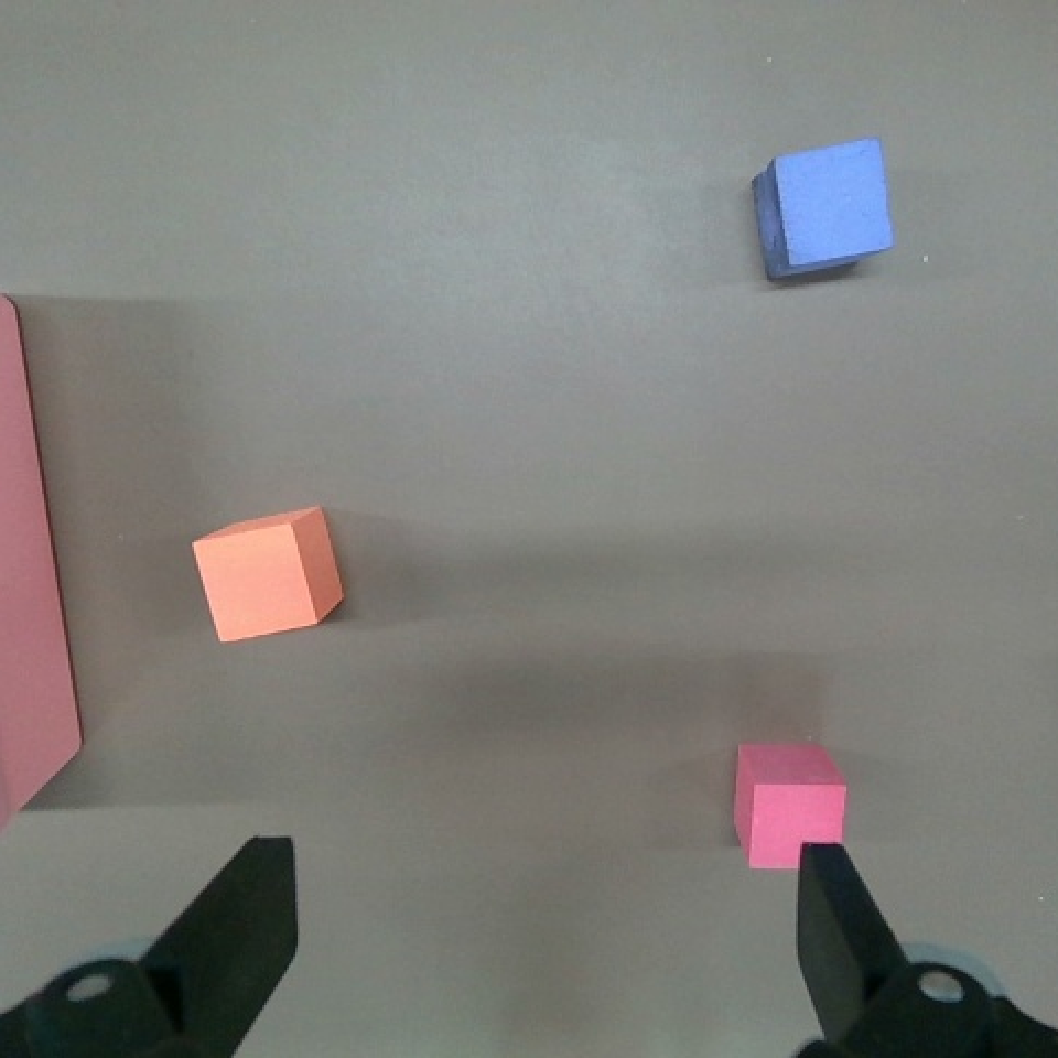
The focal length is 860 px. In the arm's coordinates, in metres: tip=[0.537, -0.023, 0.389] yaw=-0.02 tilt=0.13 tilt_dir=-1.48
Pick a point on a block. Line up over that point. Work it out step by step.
Block: at (272, 578)
Spot straight below the gripper: (578, 500)
Error right in the image ≈ -0.178 m
Error up in the image ≈ -0.032 m
Image right, in the arm's axes = (cos(yaw), sin(yaw)) = (cos(-0.02), sin(-0.02)) = (1.000, -0.020)
Image up, in the arm's axes = (-sin(yaw), cos(yaw)) = (0.020, 1.000)
Move = error right · image right + error up · image up = -0.178 · (1.000, -0.020) + (-0.032) · (0.020, 1.000) = (-0.179, -0.028) m
Goal = tip + move = (0.537, -0.023) + (-0.179, -0.028) = (0.358, -0.051) m
Length of the move = √((-0.179)² + (-0.028)²) = 0.181 m
Lined up before moving (within 0.02 m)? 0.181 ≥ 0.02, so no
